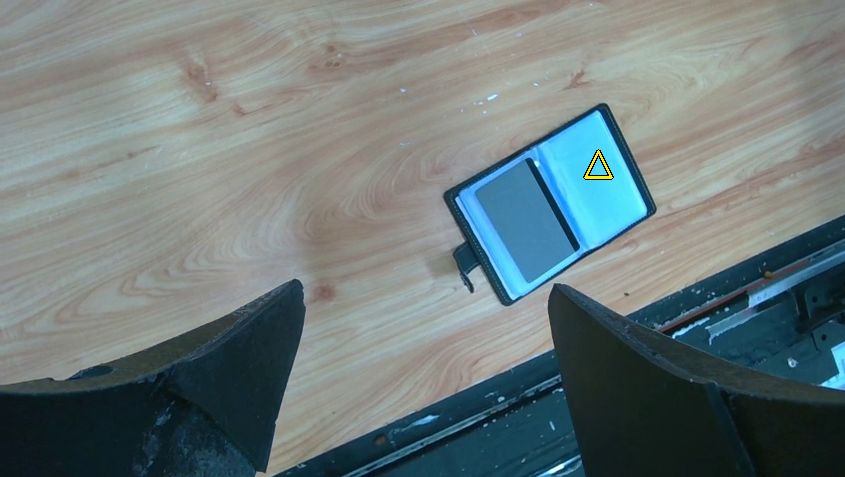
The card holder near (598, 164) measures 10.1 centimetres across.
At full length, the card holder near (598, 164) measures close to 17.1 centimetres.
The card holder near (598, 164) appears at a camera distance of 34.8 centimetres.
